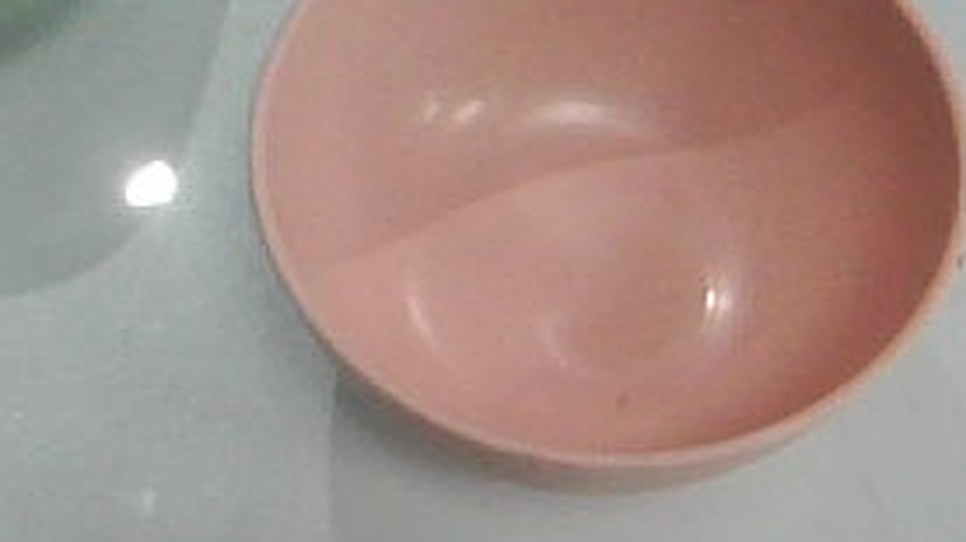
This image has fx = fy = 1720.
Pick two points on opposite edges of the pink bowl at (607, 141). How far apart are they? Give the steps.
True size ~ 13.5 cm
Edges: (253, 166), (960, 166)
Size in the image = 960 - 253 = 707 px
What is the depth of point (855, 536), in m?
0.354
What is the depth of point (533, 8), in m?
0.354
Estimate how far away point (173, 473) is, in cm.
36.3
